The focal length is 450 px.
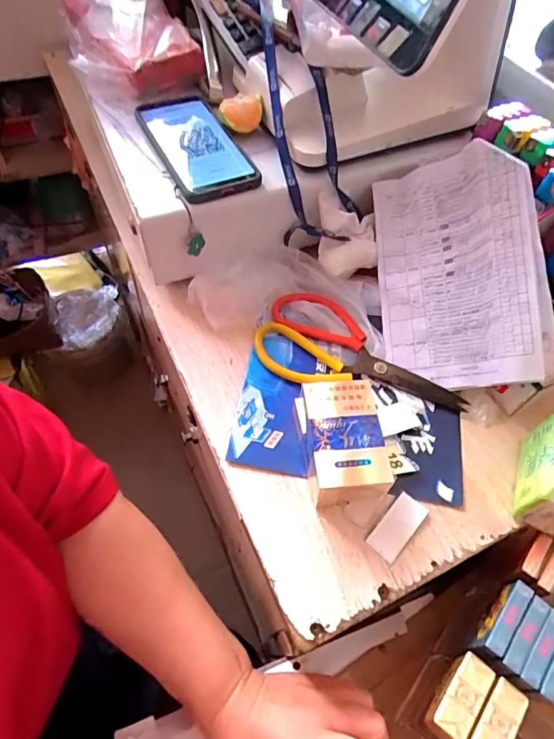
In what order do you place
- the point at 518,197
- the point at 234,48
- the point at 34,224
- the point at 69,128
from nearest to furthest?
the point at 518,197
the point at 234,48
the point at 69,128
the point at 34,224

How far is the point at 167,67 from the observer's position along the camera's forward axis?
476mm

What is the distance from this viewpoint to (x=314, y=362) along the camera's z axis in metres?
0.434

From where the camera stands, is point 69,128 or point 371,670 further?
point 69,128

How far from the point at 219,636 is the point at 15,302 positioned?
92.8cm

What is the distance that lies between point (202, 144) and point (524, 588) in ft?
1.558

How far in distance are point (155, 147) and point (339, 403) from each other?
0.994ft

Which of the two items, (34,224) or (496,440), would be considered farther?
(34,224)

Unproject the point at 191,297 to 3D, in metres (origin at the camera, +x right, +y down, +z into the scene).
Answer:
(-0.084, -0.071, 0.446)

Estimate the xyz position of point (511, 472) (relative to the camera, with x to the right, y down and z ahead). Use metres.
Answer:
(0.199, 0.088, 0.385)

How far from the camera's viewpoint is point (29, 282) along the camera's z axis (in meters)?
1.102

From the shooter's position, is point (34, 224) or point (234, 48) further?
point (34, 224)

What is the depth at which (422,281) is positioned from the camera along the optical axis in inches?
17.09

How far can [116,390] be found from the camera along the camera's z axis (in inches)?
47.60

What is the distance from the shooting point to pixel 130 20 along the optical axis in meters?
0.472

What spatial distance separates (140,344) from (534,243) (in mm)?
1021

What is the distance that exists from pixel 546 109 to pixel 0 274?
1.131 m

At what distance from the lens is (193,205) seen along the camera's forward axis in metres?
0.402

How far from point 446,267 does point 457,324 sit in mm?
55

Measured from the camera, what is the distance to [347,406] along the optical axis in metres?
0.355

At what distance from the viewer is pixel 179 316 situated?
450 mm

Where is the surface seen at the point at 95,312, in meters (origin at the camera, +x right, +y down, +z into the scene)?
(-0.466, -0.146, 1.168)

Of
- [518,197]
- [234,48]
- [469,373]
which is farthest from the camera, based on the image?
[234,48]
